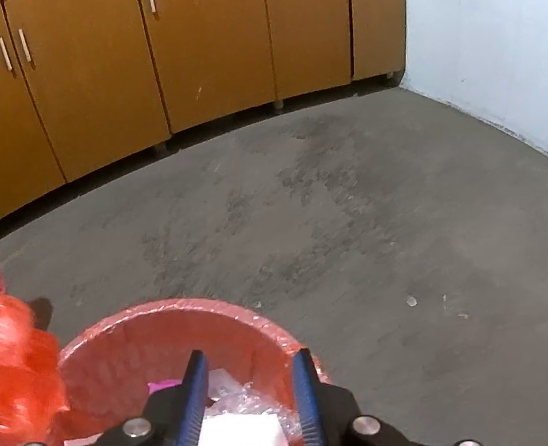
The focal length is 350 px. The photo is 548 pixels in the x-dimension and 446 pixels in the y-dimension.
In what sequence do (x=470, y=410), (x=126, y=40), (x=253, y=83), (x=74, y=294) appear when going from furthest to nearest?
1. (x=253, y=83)
2. (x=126, y=40)
3. (x=74, y=294)
4. (x=470, y=410)

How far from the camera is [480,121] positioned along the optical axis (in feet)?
4.19

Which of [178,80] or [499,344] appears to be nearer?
[499,344]

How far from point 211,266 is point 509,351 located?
62.7cm

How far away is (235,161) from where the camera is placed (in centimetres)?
107.6

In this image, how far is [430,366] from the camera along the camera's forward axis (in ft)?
1.68

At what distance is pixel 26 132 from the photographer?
0.83 metres

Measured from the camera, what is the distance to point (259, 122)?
1295mm

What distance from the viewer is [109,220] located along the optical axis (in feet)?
2.98

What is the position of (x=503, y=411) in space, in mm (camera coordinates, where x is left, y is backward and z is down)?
(-384, -423, 286)

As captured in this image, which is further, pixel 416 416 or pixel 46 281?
pixel 46 281

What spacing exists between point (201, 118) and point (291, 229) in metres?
0.59

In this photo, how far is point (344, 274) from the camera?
688 mm

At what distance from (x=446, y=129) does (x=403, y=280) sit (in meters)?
0.82

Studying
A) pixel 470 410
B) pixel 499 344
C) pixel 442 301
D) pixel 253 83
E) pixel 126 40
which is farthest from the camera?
pixel 253 83

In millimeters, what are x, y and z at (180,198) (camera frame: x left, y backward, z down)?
(256, -950, -72)

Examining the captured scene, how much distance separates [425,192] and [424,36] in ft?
3.13

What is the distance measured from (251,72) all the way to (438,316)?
38.57 inches

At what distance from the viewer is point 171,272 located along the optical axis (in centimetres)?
73.2

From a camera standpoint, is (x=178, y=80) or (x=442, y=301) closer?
(x=442, y=301)

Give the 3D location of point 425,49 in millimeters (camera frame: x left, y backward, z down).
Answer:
(-700, -1381, -821)

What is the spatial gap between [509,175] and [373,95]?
741mm

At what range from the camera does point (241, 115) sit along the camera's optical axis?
135.3 centimetres
